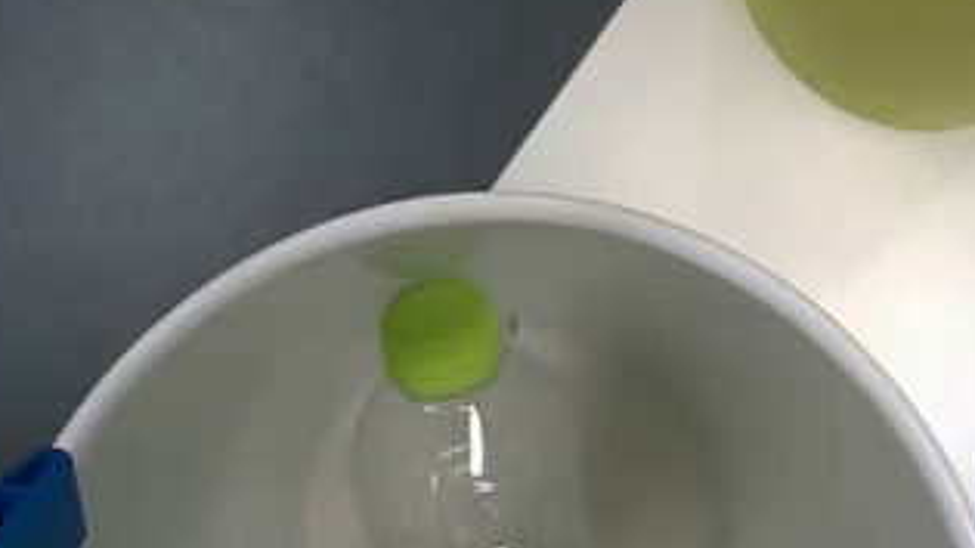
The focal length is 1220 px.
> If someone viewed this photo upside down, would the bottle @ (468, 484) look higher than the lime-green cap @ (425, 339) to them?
yes
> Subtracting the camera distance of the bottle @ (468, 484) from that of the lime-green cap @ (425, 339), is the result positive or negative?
negative
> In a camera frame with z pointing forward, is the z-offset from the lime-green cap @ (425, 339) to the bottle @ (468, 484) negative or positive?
positive
